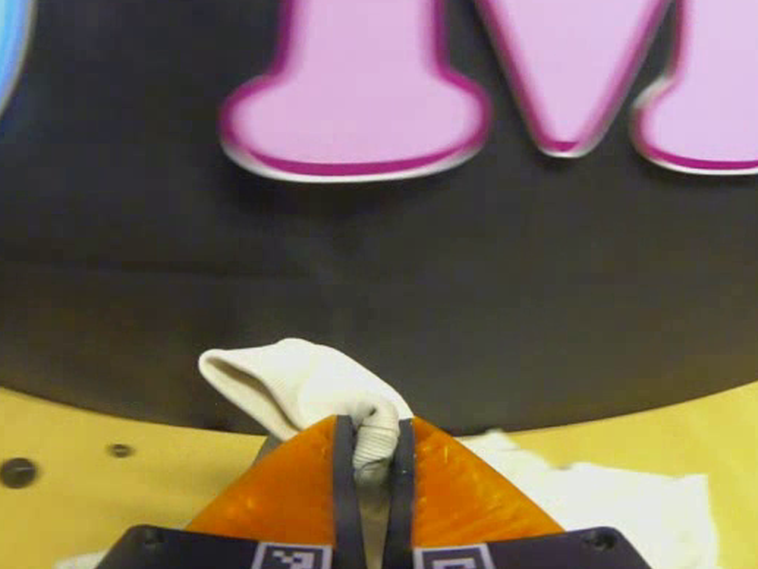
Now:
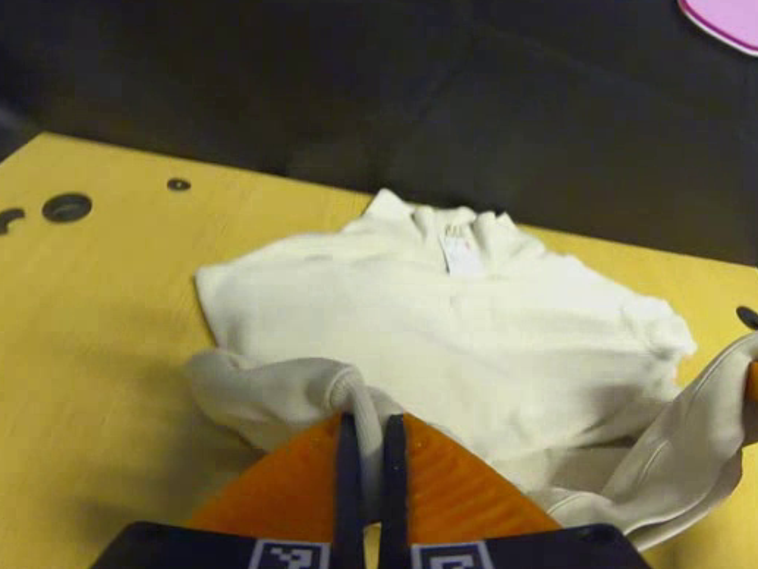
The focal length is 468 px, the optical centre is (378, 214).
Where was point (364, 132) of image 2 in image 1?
hidden
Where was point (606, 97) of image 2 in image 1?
[574, 300]
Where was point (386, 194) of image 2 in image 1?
hidden
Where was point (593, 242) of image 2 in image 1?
[612, 425]
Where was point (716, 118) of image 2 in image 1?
[732, 264]
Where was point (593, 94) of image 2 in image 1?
[554, 303]
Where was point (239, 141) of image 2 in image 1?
[164, 408]
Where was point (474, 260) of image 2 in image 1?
hidden
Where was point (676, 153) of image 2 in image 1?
[689, 320]
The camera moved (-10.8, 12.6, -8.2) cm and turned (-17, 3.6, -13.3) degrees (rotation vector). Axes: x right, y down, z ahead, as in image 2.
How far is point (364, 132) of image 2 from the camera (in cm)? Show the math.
Match in image 1: hidden, so can't triangulate
Depth by eye ≈ 45.3 cm
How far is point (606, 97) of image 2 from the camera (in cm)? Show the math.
Match in image 1: (574, 300)
Lens distortion: too large to triangulate
Depth by eye ≈ 38.4 cm
